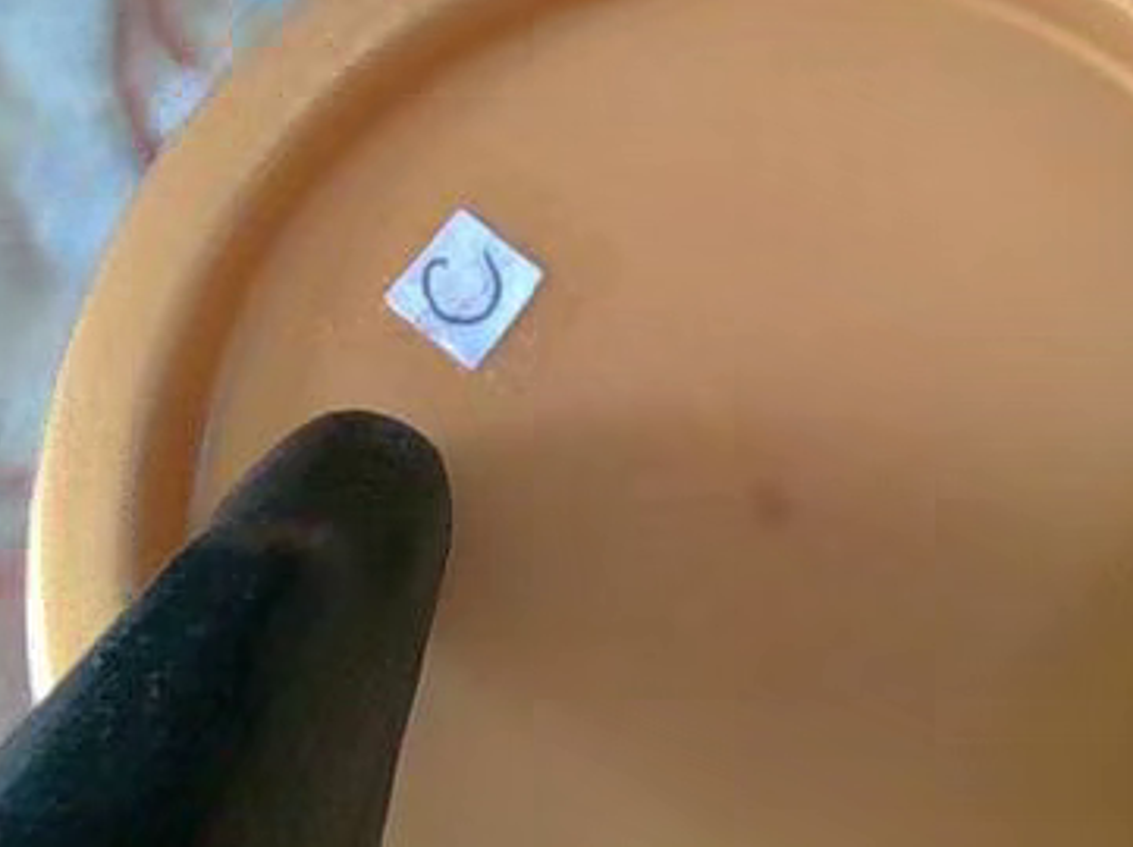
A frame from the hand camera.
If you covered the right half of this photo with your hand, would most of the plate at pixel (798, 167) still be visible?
no
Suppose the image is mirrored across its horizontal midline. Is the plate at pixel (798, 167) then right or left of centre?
right
